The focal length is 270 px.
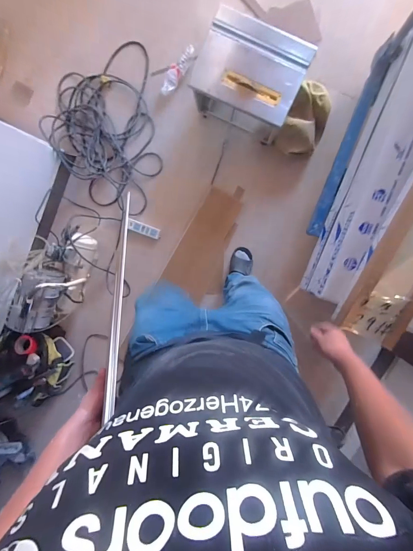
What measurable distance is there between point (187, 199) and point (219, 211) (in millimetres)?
228

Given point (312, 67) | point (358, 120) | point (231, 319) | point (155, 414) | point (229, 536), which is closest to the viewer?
point (229, 536)

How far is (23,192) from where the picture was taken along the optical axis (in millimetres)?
1127

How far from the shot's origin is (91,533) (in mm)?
179

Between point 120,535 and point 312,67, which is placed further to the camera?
point 312,67

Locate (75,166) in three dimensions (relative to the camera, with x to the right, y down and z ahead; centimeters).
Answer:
(-66.9, -55.8, 138.2)

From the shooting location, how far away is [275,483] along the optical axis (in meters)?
0.194

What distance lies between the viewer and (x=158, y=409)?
0.932 ft

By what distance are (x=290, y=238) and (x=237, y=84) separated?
2.487ft

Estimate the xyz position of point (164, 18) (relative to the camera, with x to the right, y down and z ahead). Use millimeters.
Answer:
(-205, -1248, 1311)

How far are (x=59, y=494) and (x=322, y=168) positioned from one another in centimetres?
167.1

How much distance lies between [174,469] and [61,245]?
4.042 ft

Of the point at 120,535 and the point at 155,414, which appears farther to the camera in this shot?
the point at 155,414

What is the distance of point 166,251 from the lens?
1470mm

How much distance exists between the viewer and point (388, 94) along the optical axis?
3.216 ft

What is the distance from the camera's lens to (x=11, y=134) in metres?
1.035

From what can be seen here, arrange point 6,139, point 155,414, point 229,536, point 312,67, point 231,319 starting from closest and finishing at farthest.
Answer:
point 229,536
point 155,414
point 231,319
point 6,139
point 312,67

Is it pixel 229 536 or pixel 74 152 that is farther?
pixel 74 152

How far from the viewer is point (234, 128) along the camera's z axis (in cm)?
134.7

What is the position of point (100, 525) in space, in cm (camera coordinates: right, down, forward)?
(-7.2, 16.9, 18.3)

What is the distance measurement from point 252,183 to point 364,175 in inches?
25.26

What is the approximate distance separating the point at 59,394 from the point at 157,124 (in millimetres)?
1645

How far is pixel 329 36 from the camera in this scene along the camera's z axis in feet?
4.360
